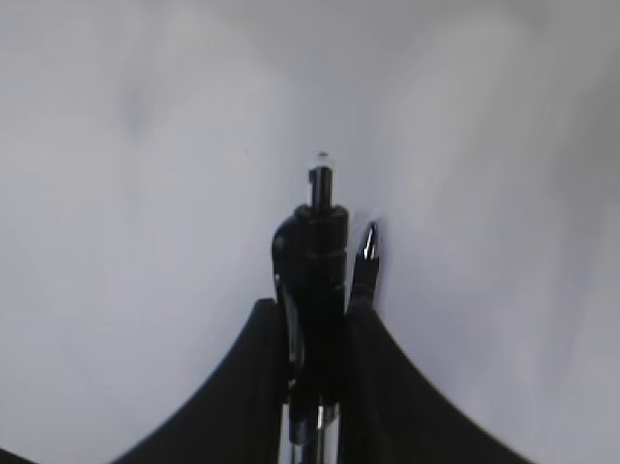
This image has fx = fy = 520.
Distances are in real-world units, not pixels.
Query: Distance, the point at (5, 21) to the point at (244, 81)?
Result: 4.4 in
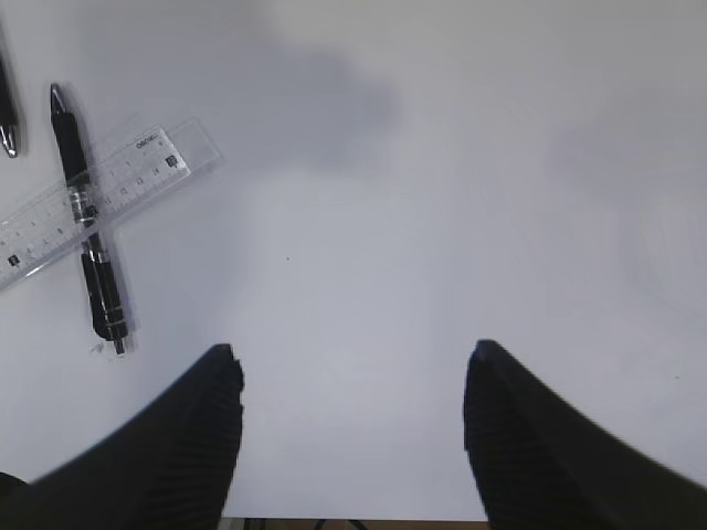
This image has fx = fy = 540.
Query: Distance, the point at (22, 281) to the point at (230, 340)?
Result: 4.6 in
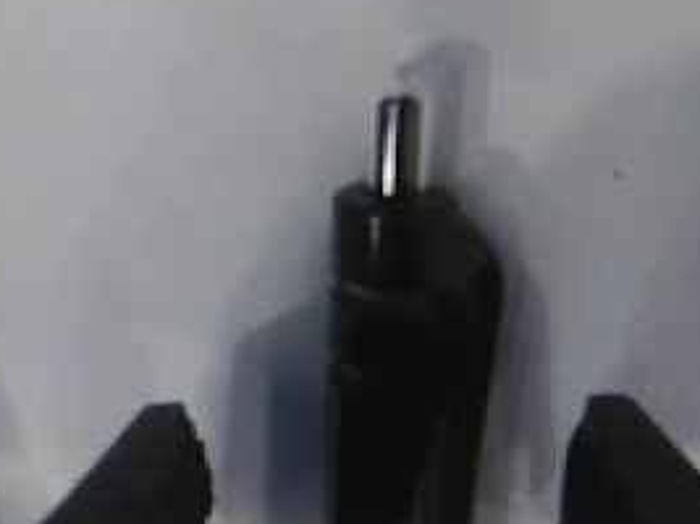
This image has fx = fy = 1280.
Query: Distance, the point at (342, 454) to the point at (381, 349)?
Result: 0.4 in
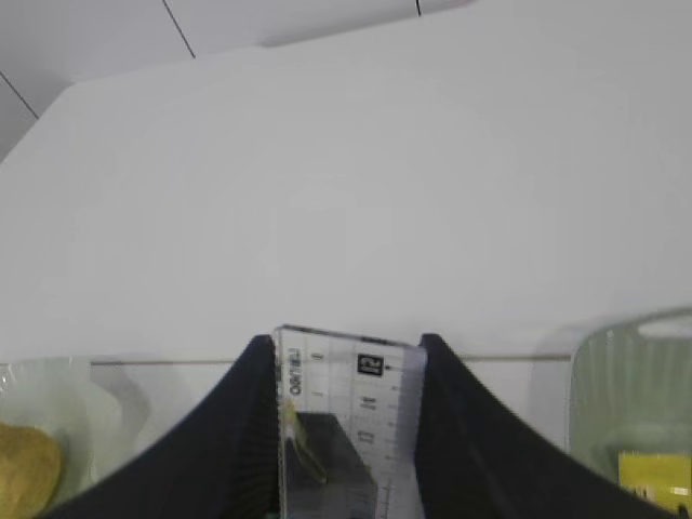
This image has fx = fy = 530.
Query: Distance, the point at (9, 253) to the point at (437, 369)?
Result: 30.6 in
